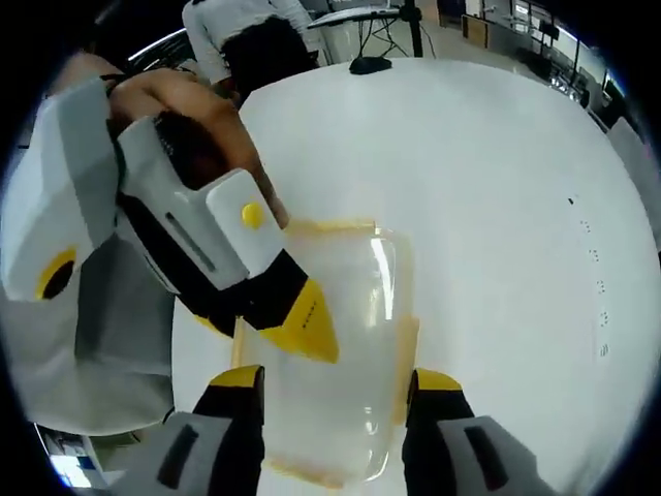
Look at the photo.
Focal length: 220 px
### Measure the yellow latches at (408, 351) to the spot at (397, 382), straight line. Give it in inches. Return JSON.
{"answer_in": 1.2}

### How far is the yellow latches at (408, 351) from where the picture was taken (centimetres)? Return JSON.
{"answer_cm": 17.4}

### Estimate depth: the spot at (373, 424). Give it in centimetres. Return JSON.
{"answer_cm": 15.9}

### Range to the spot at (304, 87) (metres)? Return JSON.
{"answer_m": 0.389}

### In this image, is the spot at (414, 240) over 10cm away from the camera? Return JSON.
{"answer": true}

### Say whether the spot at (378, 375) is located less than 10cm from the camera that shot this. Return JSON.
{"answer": false}

